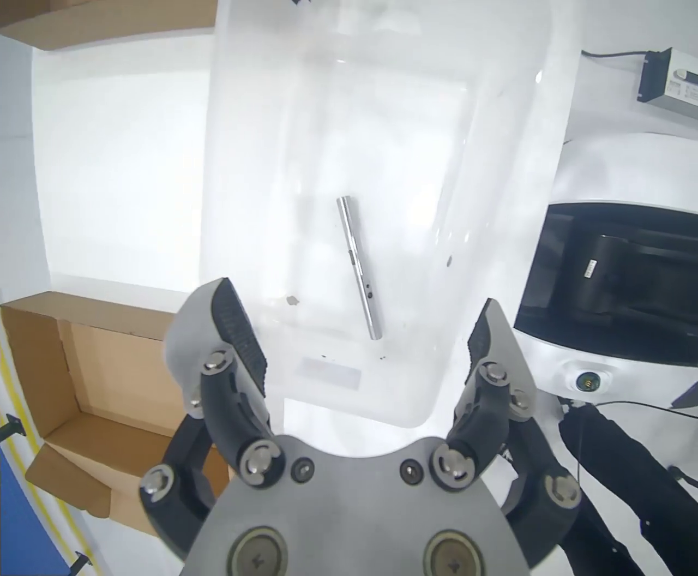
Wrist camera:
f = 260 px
closer to viewer the spot at (563, 262) vs the spot at (116, 179):
The spot at (116, 179).
closer to viewer the spot at (420, 190) vs the spot at (420, 457):
The spot at (420, 457).
closer to viewer the spot at (470, 167) vs the spot at (234, 396):
The spot at (234, 396).
camera depth of the spot at (91, 294):
32.5 centimetres.
estimated 3D distance, the spot at (420, 457) to the spot at (91, 294):
44.1 centimetres.
